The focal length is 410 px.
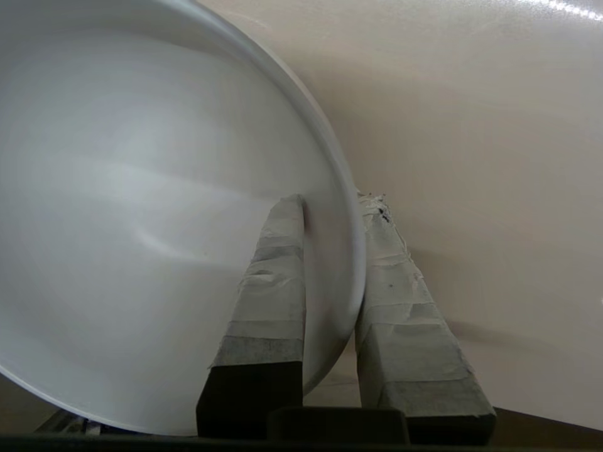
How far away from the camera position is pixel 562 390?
0.681ft

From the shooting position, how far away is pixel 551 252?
178 mm

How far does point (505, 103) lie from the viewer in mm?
160

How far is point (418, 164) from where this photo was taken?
0.165m

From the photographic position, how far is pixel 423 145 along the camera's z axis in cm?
16.2

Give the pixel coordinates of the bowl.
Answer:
[108,206]

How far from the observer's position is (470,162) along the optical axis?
6.63 inches

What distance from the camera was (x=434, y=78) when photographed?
15.2 cm
